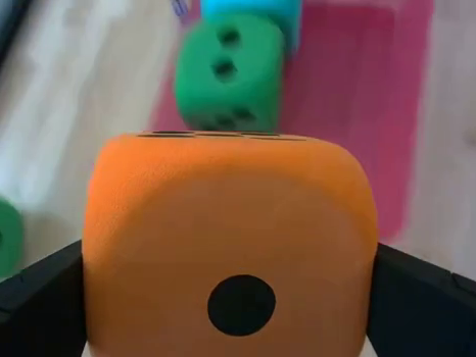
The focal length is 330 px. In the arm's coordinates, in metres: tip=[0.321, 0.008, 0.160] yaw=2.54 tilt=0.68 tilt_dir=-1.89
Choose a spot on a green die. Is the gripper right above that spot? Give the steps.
Green die: pixel (229, 66)
Where the gripper would land: (225, 243)
Offset right in the image ≈ -0.007 m
Offset up in the image ≈ 0.141 m
Image right, in the arm's axes = (cos(yaw), sin(yaw)) = (cos(2.54), sin(2.54)) = (-0.824, 0.566)
Image up, in the arm's axes = (-sin(yaw), cos(yaw)) = (-0.566, -0.824)
Move = offset right × image right + offset up × image up = -0.007 × (-0.824, 0.566) + 0.141 × (-0.566, -0.824) = (-0.074, -0.120) m
Target = tip + move = (0.321, 0.008) + (-0.074, -0.120) = (0.247, -0.112) m
Length of the move = √((-0.074)² + (-0.120)²) = 0.141 m
Lined up (within 0.02 m)? 0.141 ≥ 0.02, so no
